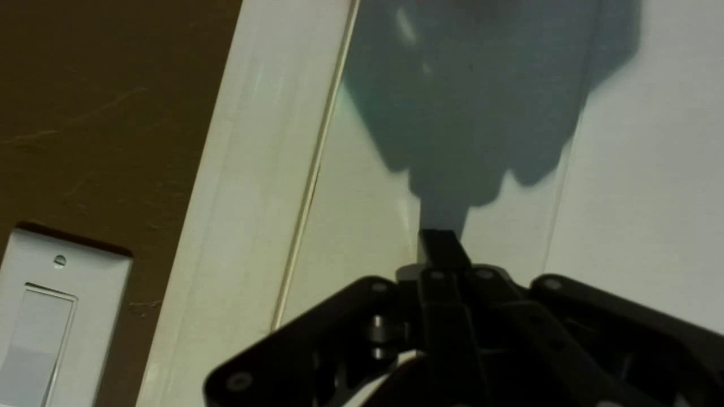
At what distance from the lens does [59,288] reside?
225mm

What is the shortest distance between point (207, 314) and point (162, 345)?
0.029m

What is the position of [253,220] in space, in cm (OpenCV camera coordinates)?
(-5.8, 0.8, 21.4)

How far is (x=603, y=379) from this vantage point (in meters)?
0.075

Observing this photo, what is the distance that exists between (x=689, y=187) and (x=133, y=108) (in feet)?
0.969

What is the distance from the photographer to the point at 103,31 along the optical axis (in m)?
0.235

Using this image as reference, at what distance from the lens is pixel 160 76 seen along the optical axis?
231mm

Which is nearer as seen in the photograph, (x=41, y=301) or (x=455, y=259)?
(x=455, y=259)

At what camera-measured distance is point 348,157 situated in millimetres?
211

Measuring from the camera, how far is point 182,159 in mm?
228

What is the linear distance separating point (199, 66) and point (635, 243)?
0.248 m

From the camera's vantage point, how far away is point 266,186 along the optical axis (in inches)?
8.40

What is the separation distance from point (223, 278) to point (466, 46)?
172 millimetres

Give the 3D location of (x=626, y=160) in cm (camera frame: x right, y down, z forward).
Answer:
(13.2, -2.3, 20.9)

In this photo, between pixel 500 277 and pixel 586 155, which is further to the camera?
pixel 586 155

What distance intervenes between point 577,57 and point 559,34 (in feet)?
0.048

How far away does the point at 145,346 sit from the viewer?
222mm

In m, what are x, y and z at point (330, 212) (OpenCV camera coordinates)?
(-0.018, 0.003, 0.211)

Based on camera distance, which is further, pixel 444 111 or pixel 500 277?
pixel 444 111

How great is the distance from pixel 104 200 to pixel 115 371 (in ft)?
0.302

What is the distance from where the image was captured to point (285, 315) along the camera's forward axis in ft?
0.693
